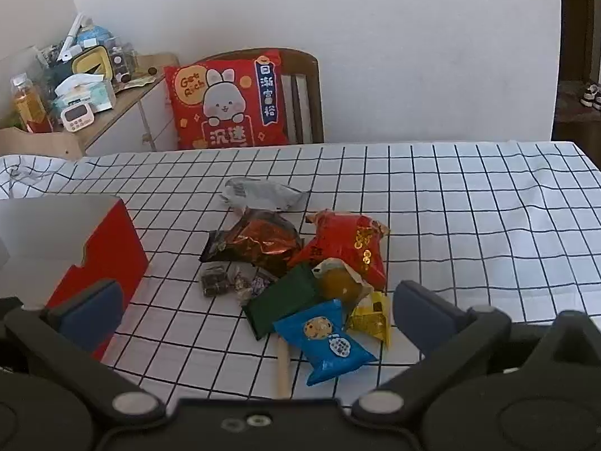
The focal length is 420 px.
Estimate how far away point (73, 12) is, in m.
1.298
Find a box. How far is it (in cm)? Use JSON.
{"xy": [40, 250], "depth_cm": 57.6}
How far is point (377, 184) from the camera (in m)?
0.604
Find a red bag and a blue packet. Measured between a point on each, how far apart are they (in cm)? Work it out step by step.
Red bag: at (227, 103), depth ≈ 123.6 cm
Blue packet: at (314, 328), depth ≈ 36.7 cm
Gap across the image ≈ 40.9 cm
Depth gap = 123.6 - 36.7 = 86.9 cm
Straight-line distance = √(gap across the image² + depth gap²) = √(40.9² + 86.9²) = 96.0 cm
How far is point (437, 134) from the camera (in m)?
1.319
